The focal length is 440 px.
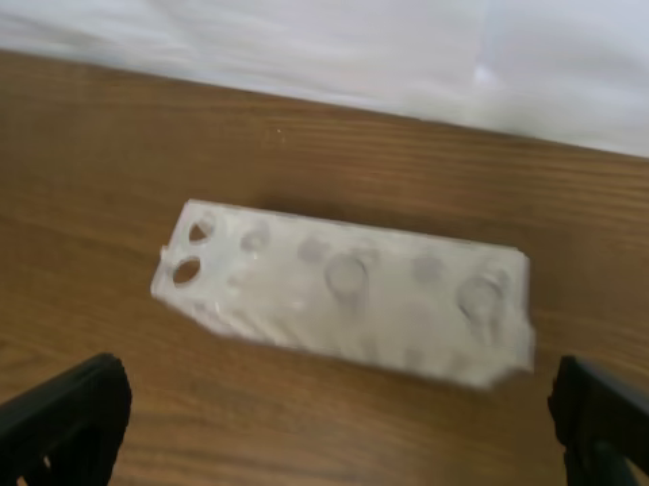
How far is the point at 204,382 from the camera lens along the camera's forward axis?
293 mm

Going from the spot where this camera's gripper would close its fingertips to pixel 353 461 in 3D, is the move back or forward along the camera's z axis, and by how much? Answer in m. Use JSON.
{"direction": "forward", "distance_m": 0.160}

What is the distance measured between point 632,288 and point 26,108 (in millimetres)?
534

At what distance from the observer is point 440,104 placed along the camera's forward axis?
0.338 meters

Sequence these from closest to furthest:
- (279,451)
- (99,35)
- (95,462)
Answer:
(95,462) → (279,451) → (99,35)

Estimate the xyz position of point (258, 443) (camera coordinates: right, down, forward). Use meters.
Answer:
(-0.040, 0.123, 0.271)

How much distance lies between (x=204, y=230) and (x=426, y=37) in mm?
192

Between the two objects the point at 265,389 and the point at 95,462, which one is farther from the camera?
the point at 265,389

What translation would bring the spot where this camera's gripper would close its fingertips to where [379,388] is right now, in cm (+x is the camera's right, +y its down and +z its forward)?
(3.1, 6.0, 17.7)

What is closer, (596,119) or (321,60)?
(596,119)

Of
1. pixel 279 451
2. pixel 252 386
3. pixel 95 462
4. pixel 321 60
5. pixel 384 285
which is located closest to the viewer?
pixel 95 462

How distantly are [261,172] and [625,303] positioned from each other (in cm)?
27.6

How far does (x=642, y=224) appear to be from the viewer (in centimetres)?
29.6

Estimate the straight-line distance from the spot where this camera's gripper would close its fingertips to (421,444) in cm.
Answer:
19.0

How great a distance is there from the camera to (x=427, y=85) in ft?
1.071

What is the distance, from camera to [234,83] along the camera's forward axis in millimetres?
400

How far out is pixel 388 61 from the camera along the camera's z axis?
1.046 ft

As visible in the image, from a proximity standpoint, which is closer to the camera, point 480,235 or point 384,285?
point 384,285

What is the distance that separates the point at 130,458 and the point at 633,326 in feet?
1.072

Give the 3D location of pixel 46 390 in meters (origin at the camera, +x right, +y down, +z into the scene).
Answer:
(-0.050, 0.027, 0.080)

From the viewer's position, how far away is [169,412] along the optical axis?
0.288 meters

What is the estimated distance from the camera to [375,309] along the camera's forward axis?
20.9cm

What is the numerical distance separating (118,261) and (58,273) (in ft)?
0.159

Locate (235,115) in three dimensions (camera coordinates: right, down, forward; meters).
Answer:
(-0.077, -0.112, 0.391)

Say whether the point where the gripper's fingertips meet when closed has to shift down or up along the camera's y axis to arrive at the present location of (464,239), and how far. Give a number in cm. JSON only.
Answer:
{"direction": "up", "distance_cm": 3.4}

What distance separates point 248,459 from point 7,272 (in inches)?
9.67

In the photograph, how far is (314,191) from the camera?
0.345m
